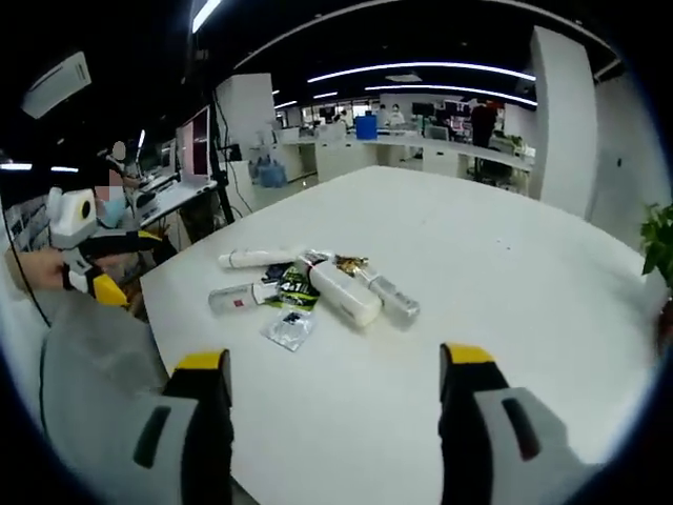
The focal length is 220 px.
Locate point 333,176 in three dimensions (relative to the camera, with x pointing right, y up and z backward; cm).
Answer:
(-1.3, 104.6, -296.6)

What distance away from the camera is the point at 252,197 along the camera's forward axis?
2136mm

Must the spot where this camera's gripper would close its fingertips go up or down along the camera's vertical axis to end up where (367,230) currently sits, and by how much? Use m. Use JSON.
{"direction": "up", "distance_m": 0.102}

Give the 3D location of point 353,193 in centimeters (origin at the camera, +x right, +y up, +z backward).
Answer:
(6.6, 20.2, -74.8)

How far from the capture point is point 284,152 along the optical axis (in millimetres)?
3463

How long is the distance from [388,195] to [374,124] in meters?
2.39

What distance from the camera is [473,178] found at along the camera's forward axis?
2487 mm

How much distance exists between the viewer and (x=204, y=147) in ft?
1.71

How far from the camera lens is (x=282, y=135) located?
3.38 m

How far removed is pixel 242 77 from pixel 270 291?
5032mm

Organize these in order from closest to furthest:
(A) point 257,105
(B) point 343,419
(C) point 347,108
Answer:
1. (B) point 343,419
2. (A) point 257,105
3. (C) point 347,108

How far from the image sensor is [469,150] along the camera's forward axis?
1935 mm

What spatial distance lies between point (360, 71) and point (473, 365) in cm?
578.3

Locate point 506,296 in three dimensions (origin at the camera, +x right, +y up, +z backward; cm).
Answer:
(28.8, -7.6, -28.3)

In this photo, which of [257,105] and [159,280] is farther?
[257,105]

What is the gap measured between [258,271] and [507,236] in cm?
59.1

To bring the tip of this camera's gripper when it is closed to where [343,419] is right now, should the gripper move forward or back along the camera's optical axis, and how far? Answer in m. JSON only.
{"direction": "forward", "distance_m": 0.050}

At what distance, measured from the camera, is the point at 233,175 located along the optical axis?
1.88m

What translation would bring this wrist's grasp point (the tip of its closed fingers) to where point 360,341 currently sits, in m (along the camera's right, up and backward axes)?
(0.021, -0.059, -0.135)

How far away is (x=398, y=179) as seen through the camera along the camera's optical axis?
87.2cm

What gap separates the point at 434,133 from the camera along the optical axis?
3.18 m

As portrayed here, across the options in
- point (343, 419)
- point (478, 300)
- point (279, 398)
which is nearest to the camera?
point (343, 419)

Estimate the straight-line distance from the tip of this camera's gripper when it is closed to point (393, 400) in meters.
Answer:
0.13

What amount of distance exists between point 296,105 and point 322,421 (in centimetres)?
627.4

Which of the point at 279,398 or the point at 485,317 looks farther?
the point at 485,317

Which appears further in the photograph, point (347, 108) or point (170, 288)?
point (347, 108)

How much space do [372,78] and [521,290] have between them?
615.8 centimetres
